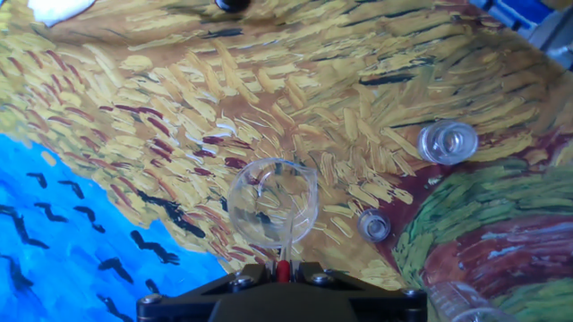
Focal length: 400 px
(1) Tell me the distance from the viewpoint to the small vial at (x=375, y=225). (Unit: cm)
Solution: 47.2 cm or so.
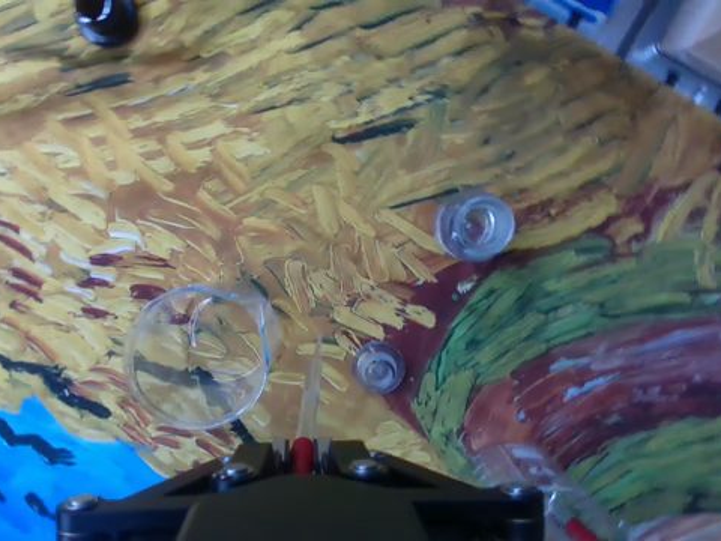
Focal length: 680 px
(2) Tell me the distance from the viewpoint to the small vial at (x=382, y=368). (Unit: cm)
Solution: 48.5 cm or so.
